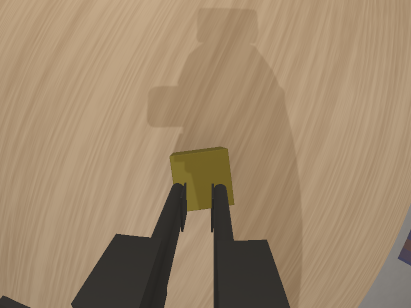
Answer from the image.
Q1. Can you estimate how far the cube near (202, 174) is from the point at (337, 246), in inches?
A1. Approximately 8.6 in

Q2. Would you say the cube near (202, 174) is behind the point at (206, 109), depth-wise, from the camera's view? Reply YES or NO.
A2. NO

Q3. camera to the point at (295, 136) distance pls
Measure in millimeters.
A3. Approximately 267 mm

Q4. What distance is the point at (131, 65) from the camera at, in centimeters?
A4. Approximately 24.9 cm

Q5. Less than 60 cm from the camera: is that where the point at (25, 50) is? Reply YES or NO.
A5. YES

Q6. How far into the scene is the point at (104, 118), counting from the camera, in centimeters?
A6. Approximately 25.2 cm

